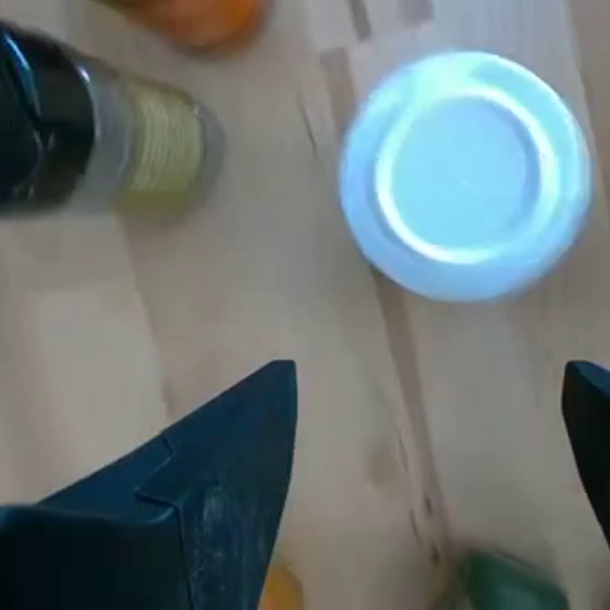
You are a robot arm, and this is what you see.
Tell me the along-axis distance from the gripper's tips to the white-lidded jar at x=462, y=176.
0.4 inches
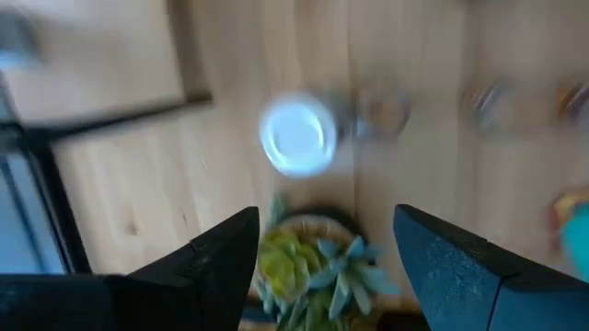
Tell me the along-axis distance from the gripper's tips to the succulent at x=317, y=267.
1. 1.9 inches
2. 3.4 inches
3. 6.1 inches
2. 3.4 inches
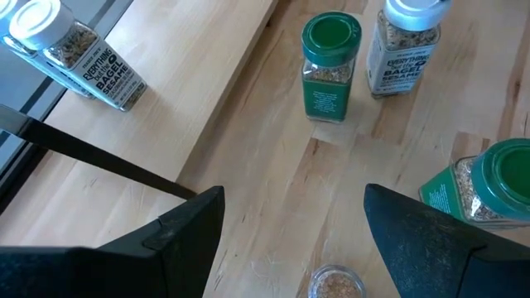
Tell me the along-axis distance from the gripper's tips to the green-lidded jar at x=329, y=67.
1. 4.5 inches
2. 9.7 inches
1. 4.5 inches
